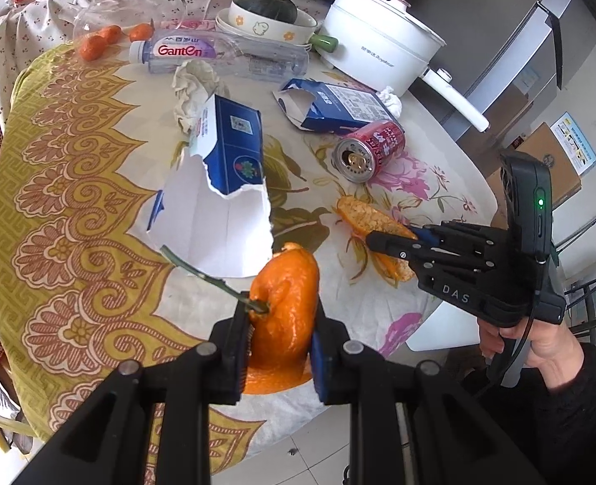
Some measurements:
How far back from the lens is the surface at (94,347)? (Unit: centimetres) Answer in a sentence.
The range from the camera to the surface at (94,347) is 11.0 centimeters.
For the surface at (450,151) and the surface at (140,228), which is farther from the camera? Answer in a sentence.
As for the surface at (450,151) and the surface at (140,228), the farther away is the surface at (450,151).
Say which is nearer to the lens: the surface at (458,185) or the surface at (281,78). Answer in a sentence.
Comparing the surface at (458,185) with the surface at (281,78), the nearer to the camera is the surface at (281,78).
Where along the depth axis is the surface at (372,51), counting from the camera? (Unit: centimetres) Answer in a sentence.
Measured from the camera, the surface at (372,51) is 33.0 centimeters away.
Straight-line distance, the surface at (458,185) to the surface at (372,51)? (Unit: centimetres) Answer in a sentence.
A string stretched from the surface at (458,185) to the surface at (372,51) would measure 27.2 centimeters.
